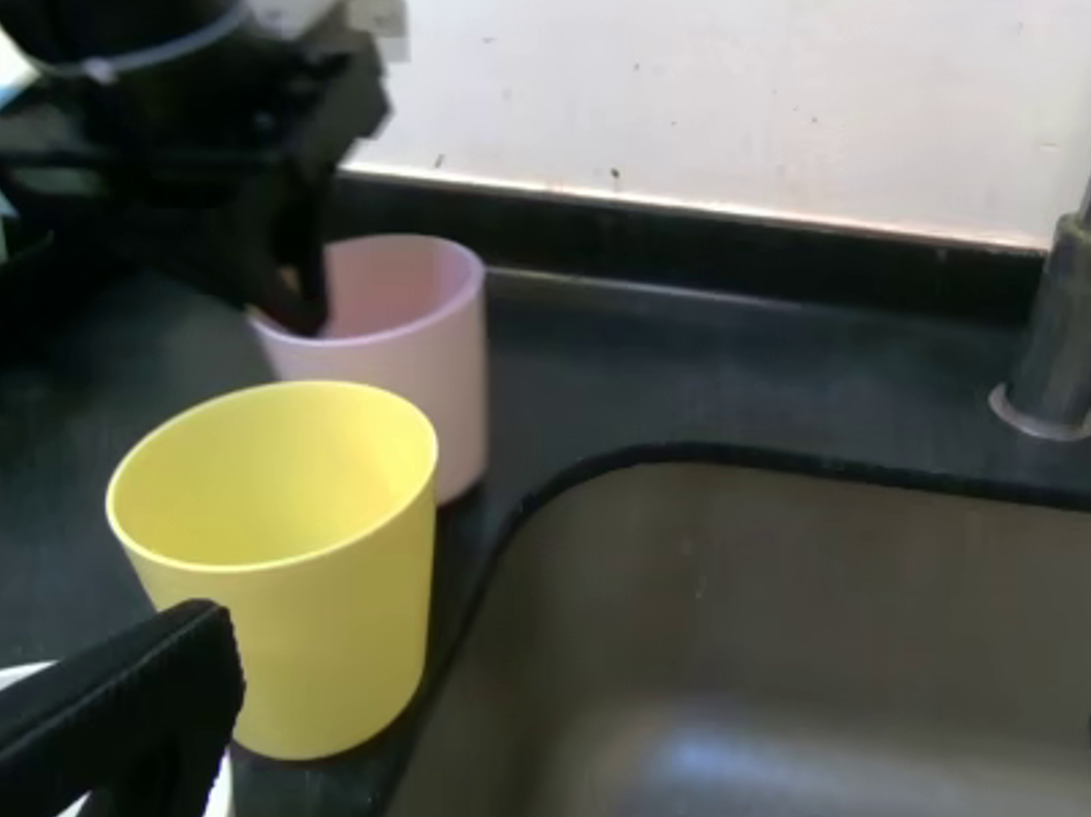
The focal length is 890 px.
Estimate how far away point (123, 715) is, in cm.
7.7
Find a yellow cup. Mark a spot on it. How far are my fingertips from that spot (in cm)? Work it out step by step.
Where the fingertips would meet: at (670, 672), depth ≈ 9.7 cm
Yellow cup: at (272, 507), depth ≈ 25.7 cm
Ahead = object depth - fingertip depth = 25.7 - 9.7 = 16.0 cm
Right of the fingertips ≈ -11.5 cm
Down from the fingertips ≈ 0.9 cm
Straight-line distance = √(ahead² + right² + down²) = √(16.0² + (-11.5)² + 0.9²) = 19.7 cm
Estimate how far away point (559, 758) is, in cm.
27.7
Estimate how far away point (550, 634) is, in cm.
31.2
